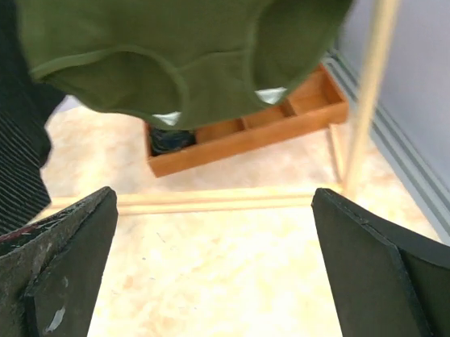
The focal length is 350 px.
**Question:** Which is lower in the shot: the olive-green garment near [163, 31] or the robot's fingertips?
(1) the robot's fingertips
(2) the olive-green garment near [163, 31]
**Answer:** 1

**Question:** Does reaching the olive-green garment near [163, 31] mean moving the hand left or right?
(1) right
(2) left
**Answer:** 2

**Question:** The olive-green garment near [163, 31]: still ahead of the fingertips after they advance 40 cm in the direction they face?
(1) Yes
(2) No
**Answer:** 2

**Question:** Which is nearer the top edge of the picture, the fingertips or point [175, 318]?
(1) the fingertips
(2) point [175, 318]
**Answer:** 1

